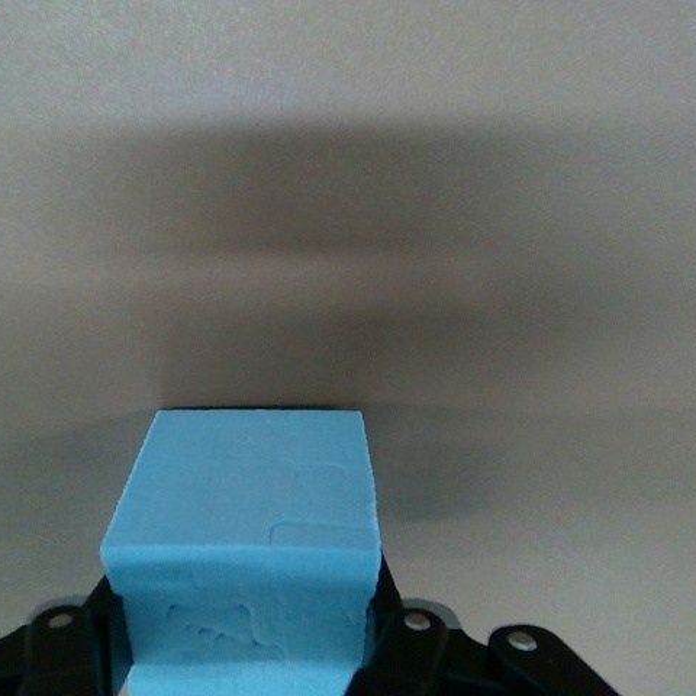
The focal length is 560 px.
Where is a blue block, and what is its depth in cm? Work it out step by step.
Pixel: (241, 551)
Opposite edges: (102, 553), (380, 553)
Size in the image = 380 - 102 = 278 px
True size ~ 5.7 cm
Depth = focal length * true size / size in the image = 560 * 5.7 / 278 = 11.5 cm
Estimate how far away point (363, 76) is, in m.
0.129
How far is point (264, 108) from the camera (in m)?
0.131
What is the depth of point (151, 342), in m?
0.158
